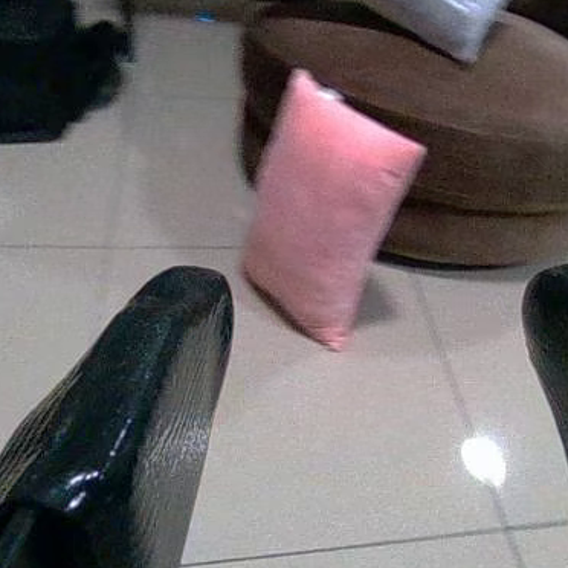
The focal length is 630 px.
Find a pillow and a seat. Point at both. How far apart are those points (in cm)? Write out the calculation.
Pillow: pixel (338, 171), depth ≈ 87.5 cm
Seat: pixel (532, 130), depth ≈ 95.3 cm
Gap across the image ≈ 30.5 cm
Depth gap = 95.3 − 87.5 = 7.8 cm
Distance = √(gap across the image² + depth gap²) = √(30.5² + 7.8²) = 31.5 cm
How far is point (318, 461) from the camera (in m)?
0.869
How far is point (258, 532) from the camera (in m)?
0.787
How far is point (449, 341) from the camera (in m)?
1.062
